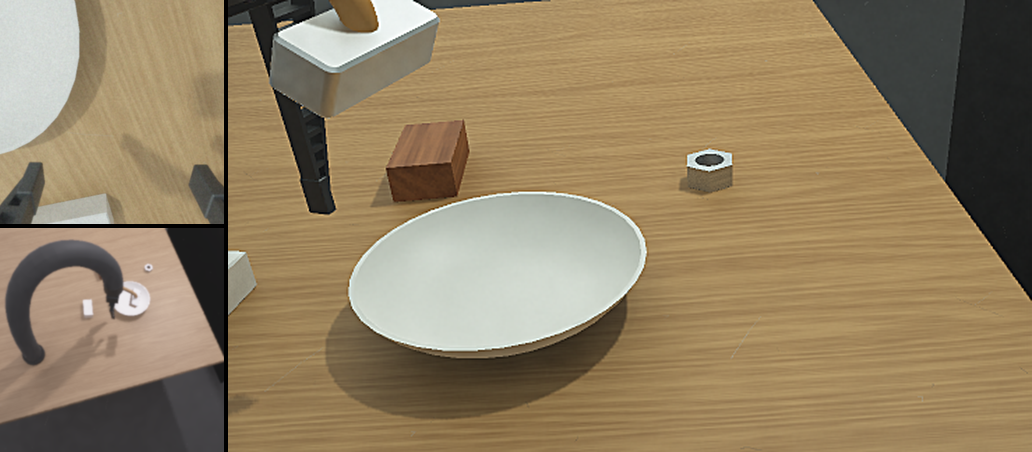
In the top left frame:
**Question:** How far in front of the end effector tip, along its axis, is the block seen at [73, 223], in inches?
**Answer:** 2.3 in

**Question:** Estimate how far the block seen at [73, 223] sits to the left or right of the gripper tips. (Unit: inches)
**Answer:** left by 1.2 in

